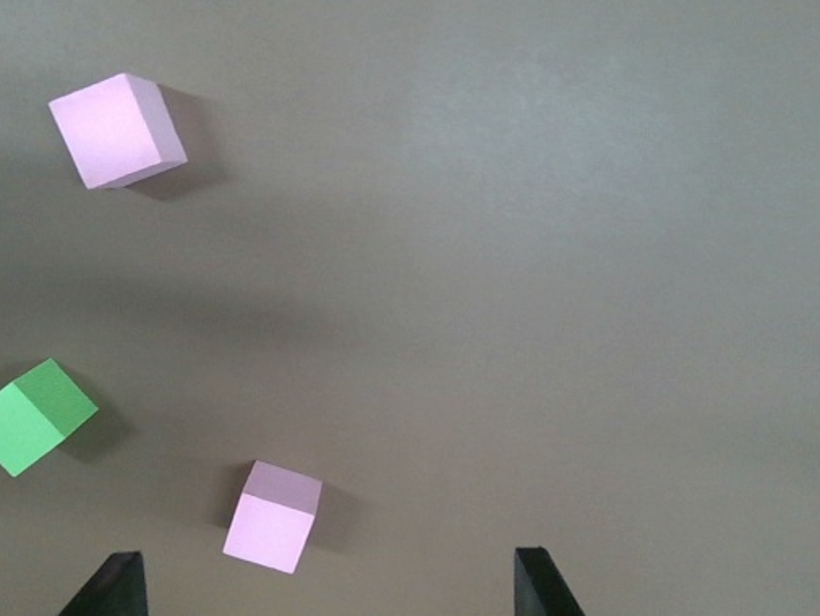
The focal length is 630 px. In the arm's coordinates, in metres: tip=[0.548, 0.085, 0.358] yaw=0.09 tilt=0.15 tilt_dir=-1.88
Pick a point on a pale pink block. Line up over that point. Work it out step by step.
Pale pink block: pixel (115, 125)
Going straight down, the gripper lands at: (382, 290)
Error right in the picture ~ -0.178 m
Error up in the picture ~ 0.129 m
Picture right, in the arm's axes = (cos(yaw), sin(yaw)) = (cos(0.09), sin(0.09)) = (0.996, 0.090)
Picture up, in the arm's axes = (-sin(yaw), cos(yaw)) = (-0.090, 0.996)
Move = error right * picture right + error up * picture up = -0.178 * (0.996, 0.090) + 0.129 * (-0.090, 0.996) = (-0.189, 0.112) m
Goal = tip + move = (0.548, 0.085) + (-0.189, 0.112) = (0.359, 0.197) m
Length of the move = sqrt((-0.189)**2 + 0.112**2) = 0.220 m
Lined up already (within 0.02 m)? 0.220 >= 0.02, so no
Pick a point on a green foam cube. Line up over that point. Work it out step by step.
Green foam cube: pixel (29, 417)
Going straight down, the gripper lands at: (382, 290)
Error right in the picture ~ -0.274 m
Error up in the picture ~ -0.087 m
Picture right, in the arm's axes = (cos(yaw), sin(yaw)) = (cos(0.09), sin(0.09)) = (0.996, 0.090)
Picture up, in the arm's axes = (-sin(yaw), cos(yaw)) = (-0.090, 0.996)
Move = error right * picture right + error up * picture up = -0.274 * (0.996, 0.090) + (-0.087) * (-0.090, 0.996) = (-0.265, -0.111) m
Goal = tip + move = (0.548, 0.085) + (-0.265, -0.111) = (0.283, -0.026) m
Length of the move = sqrt((-0.265)**2 + (-0.111)**2) = 0.287 m
Lined up already (within 0.02 m)? 0.287 >= 0.02, so no
